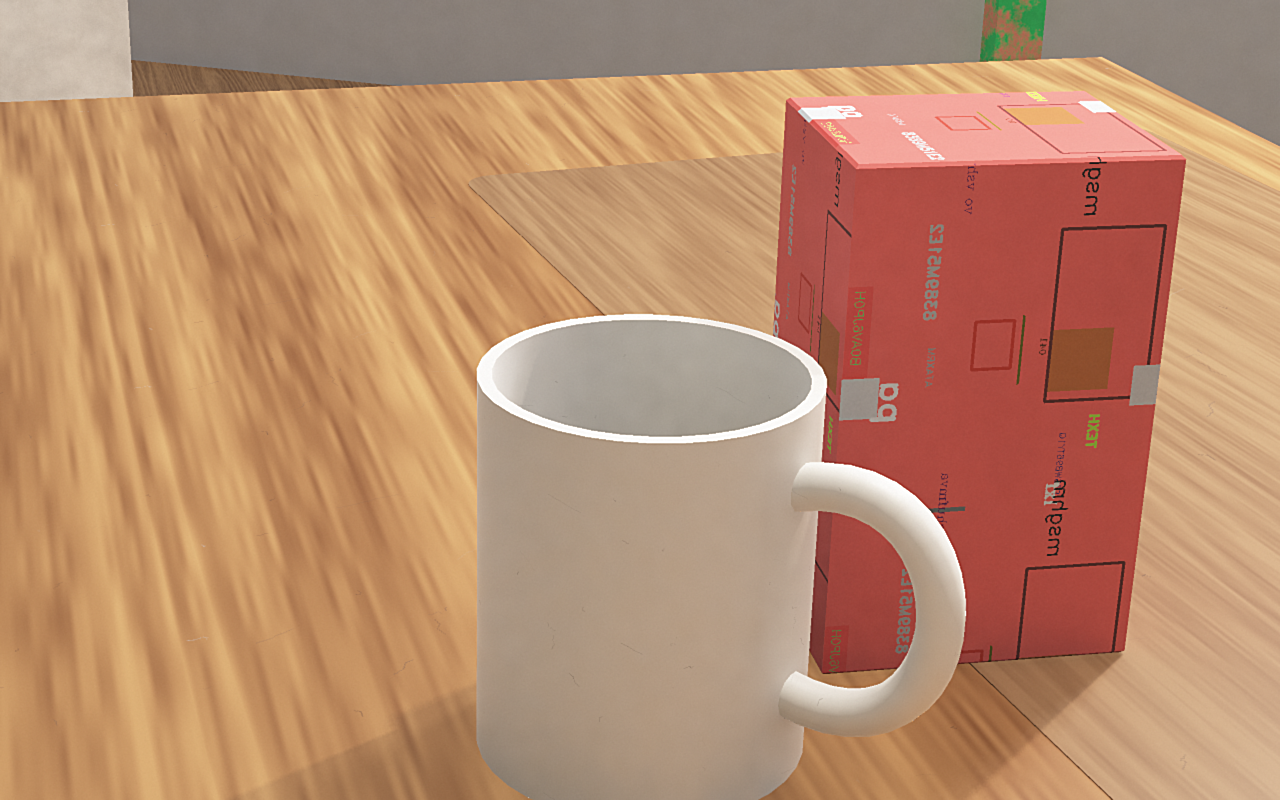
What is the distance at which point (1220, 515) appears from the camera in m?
0.606

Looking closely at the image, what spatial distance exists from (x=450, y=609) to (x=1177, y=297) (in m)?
0.339

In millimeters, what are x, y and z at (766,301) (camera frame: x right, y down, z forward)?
(43, -34, 757)

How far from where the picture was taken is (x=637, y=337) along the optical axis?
19.33 inches

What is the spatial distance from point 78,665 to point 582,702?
0.436ft

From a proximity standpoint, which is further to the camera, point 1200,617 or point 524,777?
point 1200,617

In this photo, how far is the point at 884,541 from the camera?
506 millimetres

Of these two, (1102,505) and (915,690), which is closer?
(915,690)

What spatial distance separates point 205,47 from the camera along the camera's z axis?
169.80 inches

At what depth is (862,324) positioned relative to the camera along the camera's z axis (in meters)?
0.485

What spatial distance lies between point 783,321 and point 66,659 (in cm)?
18.6

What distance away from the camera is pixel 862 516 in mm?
438

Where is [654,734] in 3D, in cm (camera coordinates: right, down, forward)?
(0.3, 6.8, 45.0)

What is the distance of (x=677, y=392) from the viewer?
0.496m

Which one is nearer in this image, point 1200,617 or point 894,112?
point 894,112

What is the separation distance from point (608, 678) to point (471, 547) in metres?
0.136

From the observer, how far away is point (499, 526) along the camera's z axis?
0.451 meters
